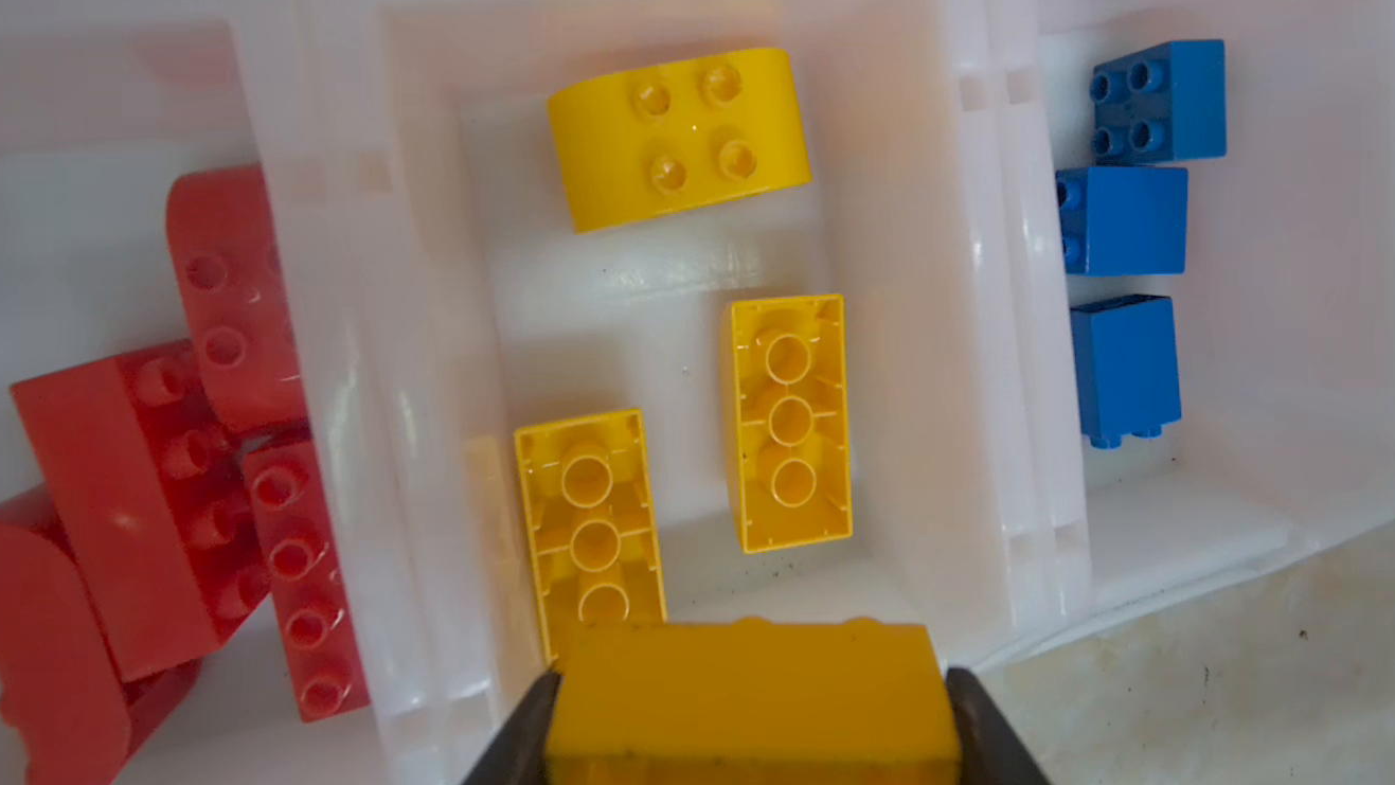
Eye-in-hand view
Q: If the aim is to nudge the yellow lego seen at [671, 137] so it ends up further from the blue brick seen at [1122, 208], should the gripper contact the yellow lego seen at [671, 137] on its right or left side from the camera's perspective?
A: right
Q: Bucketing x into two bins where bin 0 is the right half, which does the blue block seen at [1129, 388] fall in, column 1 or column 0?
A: column 0
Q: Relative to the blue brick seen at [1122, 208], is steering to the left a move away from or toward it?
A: away from
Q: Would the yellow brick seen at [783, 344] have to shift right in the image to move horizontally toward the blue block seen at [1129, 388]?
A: yes
